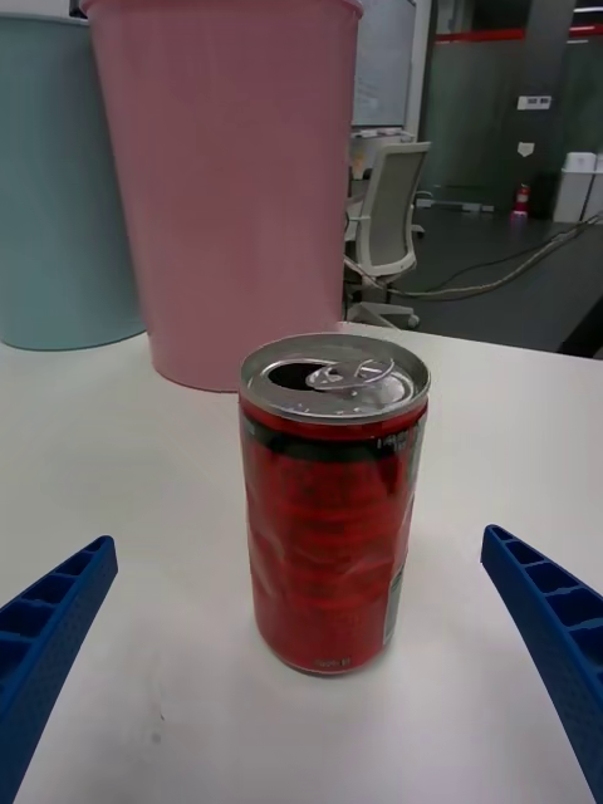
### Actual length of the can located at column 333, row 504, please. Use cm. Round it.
approximately 11 cm

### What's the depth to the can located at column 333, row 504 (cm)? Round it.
approximately 13 cm

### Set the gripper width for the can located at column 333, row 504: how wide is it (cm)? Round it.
approximately 5 cm

